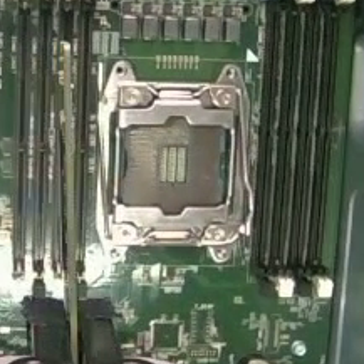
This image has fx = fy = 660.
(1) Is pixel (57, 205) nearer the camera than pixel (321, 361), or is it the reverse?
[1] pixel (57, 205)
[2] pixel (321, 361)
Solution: 1
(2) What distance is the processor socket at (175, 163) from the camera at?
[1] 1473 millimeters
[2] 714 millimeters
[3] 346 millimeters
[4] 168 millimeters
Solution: 3
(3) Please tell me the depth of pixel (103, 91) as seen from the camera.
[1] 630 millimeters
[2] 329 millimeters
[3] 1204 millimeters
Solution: 2
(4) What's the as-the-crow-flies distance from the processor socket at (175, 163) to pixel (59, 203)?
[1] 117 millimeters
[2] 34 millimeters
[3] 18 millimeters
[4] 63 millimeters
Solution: 4
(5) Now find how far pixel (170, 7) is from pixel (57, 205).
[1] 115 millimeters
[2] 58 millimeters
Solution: 1
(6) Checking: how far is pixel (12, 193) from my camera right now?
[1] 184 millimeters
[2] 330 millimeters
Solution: 2
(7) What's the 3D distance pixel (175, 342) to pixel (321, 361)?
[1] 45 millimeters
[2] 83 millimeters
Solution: 2
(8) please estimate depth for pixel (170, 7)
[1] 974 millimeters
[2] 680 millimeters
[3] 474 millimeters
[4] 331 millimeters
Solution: 4
